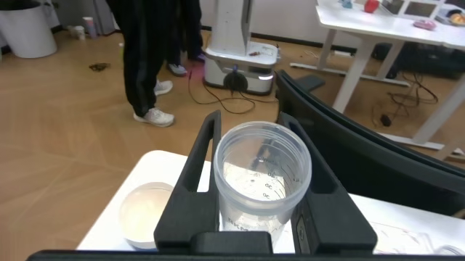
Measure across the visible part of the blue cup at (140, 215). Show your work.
Physical size ~ 7.3 cm
Endpoints: (132, 245), (151, 181)
Apparent size = sqrt((151 - 132)**2 + (245 - 181)**2) = 67 px
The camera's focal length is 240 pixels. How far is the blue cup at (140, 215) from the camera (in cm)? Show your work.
Distance from the camera = focal length * physical size / apparent size = 240 * 7.3 / 67 = 26.1 cm
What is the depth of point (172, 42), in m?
1.912
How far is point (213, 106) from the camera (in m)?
1.771
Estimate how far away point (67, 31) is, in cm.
264.4
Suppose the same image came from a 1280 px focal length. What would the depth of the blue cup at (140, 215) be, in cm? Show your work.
Distance from the camera = focal length * physical size / apparent size = 1280 * 7.3 / 67 = 139.5 cm
